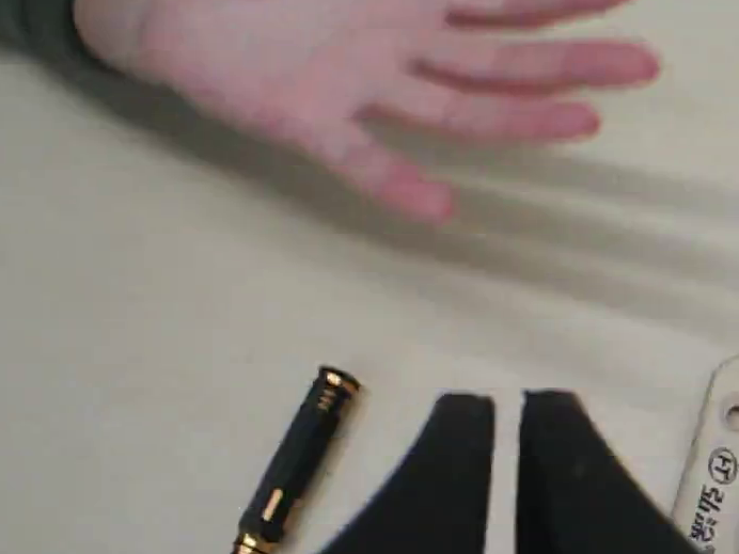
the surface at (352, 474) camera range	385 millimeters
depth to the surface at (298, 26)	326 millimeters
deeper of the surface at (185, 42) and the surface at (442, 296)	The surface at (442, 296)
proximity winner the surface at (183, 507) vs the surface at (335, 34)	The surface at (335, 34)
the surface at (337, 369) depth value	410 millimeters
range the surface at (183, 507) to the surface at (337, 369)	83 millimeters
